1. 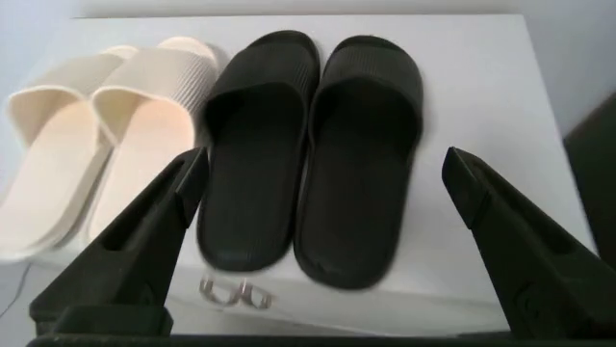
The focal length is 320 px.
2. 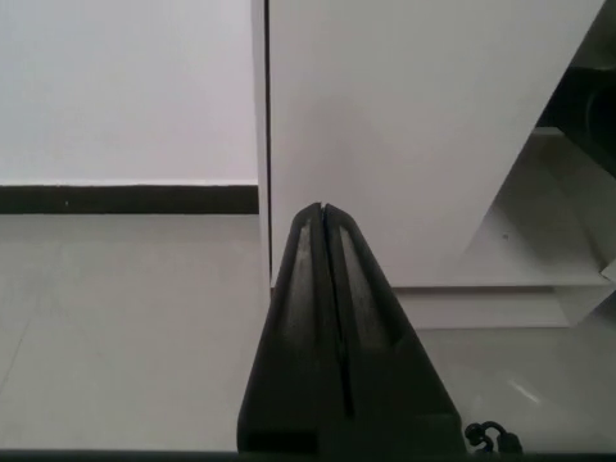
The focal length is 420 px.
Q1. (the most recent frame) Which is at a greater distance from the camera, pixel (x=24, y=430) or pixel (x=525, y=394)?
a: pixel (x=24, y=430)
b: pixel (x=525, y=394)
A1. b

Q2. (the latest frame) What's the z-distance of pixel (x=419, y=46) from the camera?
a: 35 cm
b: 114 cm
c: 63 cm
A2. a

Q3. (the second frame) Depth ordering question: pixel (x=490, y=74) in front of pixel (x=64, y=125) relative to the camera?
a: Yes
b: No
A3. a

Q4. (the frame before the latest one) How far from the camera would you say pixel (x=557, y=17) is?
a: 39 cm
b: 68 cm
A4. a

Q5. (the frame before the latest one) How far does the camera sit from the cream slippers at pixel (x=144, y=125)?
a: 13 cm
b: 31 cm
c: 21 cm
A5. b

